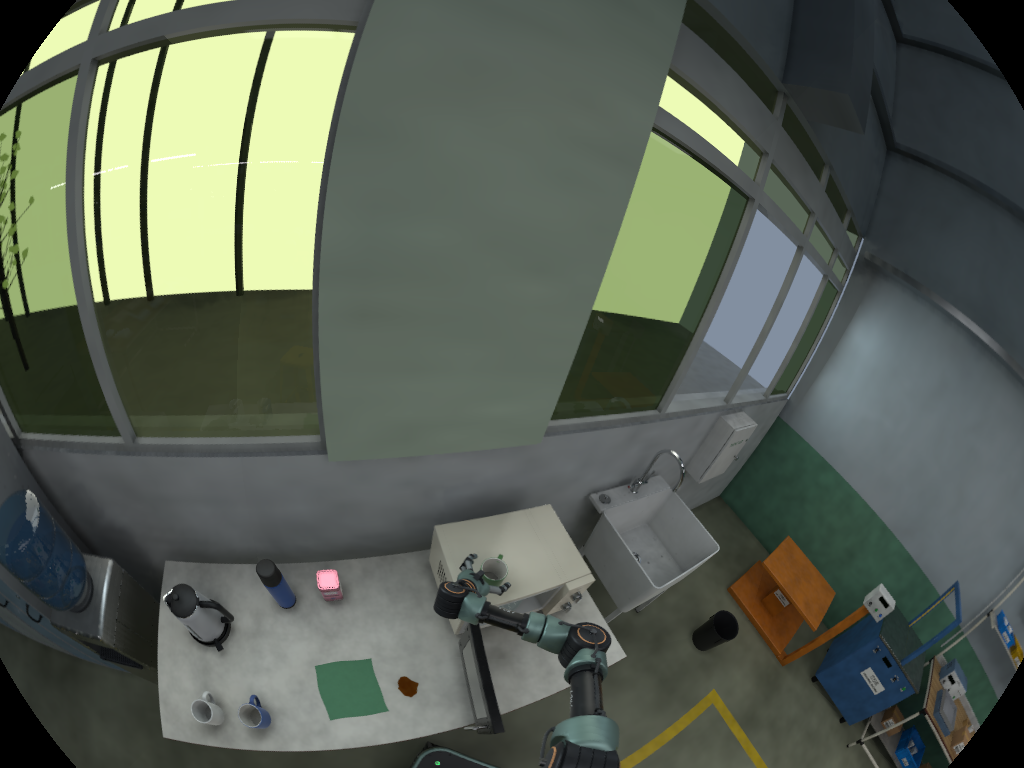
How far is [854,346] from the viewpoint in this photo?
1.918 meters

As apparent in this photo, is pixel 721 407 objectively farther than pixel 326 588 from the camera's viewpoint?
Yes

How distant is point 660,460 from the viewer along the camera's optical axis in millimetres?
1862

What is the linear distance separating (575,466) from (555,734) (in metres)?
1.182

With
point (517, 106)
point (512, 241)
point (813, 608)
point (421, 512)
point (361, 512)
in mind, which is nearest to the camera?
point (517, 106)

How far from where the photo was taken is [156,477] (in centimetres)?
68.4

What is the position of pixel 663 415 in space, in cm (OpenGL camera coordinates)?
(74.4, -15.5, -160.6)

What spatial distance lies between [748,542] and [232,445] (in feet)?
12.876

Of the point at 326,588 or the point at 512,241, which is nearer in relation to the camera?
the point at 512,241

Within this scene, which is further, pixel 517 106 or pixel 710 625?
pixel 710 625

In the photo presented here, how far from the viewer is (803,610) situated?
60.04 inches

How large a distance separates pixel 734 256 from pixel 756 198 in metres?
0.275

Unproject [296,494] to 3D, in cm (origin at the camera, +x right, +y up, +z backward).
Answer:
(-71.3, -36.6, -96.8)

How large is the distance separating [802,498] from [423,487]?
328.5cm

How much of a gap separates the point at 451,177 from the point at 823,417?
3.346 m

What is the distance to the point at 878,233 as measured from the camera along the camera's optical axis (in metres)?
1.544

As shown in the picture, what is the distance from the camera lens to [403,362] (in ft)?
2.743

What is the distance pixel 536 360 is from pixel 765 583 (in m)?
3.081

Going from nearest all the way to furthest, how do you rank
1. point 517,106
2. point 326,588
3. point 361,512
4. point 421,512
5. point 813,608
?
1. point 517,106
2. point 326,588
3. point 361,512
4. point 421,512
5. point 813,608

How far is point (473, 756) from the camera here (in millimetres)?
1011

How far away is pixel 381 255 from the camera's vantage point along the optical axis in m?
0.665

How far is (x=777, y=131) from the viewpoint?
2.826ft

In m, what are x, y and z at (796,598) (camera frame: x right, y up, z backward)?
(2.098, -1.582, -1.621)
